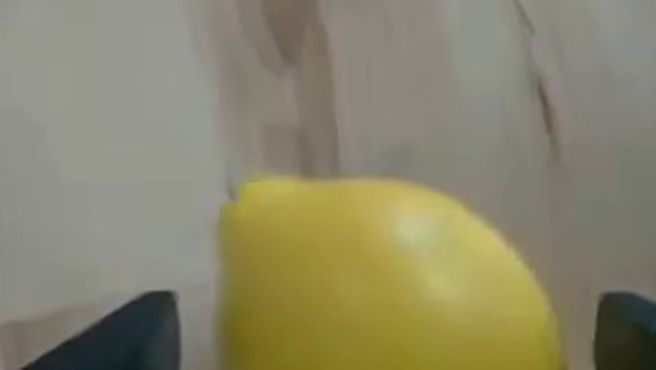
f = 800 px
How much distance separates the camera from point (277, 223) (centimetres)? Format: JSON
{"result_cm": 10.0}
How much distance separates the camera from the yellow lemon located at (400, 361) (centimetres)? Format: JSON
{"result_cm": 9.0}
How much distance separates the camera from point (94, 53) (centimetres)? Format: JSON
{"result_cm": 14.3}
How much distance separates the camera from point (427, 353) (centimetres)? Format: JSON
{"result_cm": 9.0}
